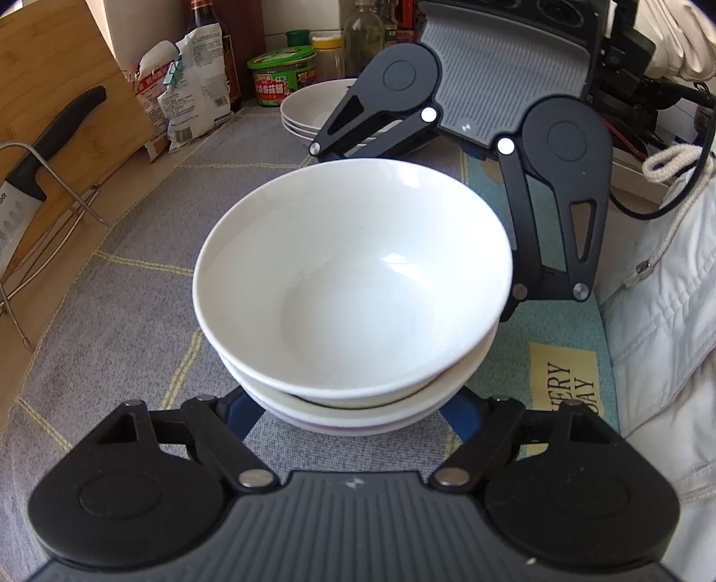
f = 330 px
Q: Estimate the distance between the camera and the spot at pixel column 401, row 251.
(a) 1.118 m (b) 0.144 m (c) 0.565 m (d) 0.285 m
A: (b)
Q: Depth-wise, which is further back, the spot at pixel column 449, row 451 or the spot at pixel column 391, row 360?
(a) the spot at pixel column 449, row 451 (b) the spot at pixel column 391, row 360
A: (a)
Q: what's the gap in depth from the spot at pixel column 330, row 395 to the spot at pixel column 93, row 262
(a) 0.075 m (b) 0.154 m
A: (b)
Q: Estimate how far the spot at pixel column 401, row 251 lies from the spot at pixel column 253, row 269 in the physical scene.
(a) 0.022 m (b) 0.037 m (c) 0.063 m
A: (c)
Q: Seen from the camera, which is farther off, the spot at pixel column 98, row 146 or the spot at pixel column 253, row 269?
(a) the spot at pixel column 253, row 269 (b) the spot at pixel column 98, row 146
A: (b)
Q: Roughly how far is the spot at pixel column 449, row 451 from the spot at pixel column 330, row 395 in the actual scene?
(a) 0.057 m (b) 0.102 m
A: (b)
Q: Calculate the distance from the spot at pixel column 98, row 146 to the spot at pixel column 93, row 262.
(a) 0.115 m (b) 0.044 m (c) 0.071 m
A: (a)
